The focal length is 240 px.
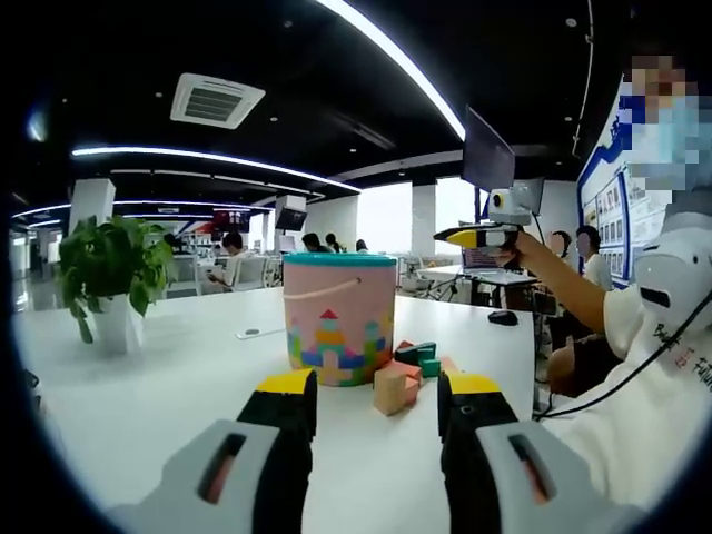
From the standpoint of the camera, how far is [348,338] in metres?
0.33

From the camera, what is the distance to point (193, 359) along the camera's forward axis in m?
0.33

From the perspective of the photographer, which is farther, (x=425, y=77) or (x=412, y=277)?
(x=412, y=277)

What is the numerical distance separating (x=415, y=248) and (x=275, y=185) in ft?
12.57

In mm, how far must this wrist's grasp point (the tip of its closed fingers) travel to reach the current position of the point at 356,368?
235

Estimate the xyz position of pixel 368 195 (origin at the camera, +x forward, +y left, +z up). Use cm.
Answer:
(576.3, 7.3, 192.2)

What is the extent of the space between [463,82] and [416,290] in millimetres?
3727

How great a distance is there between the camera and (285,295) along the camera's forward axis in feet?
1.18

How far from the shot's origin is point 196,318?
0.56m

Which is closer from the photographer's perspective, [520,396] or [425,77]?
[520,396]

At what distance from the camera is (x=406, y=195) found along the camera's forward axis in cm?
522.0

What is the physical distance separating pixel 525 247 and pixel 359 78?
2.78 metres

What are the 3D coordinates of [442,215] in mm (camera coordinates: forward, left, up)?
(4704, -1494, 1170)

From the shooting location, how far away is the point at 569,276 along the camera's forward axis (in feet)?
1.12

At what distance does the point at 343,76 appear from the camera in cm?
196.9

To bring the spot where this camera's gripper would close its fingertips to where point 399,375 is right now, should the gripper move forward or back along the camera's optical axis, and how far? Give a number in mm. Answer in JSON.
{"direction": "forward", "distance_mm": 144}

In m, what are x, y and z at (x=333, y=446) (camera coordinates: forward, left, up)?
(0.204, 0.043, -0.197)

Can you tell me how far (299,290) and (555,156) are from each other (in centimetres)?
465.5

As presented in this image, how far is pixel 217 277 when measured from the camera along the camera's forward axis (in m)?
2.39

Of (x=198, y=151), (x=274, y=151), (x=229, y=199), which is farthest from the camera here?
(x=229, y=199)

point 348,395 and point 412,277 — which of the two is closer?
point 348,395

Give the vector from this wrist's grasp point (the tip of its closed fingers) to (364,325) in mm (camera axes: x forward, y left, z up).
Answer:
(210, 8, -29)

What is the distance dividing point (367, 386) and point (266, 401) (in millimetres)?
305

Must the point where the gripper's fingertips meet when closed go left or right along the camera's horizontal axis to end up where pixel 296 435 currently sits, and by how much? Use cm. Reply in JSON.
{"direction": "left", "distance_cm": 2.1}

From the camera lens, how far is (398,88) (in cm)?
222.2

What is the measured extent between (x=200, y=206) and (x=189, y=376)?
7167 millimetres

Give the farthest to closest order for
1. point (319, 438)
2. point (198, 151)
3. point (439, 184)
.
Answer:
point (439, 184)
point (198, 151)
point (319, 438)
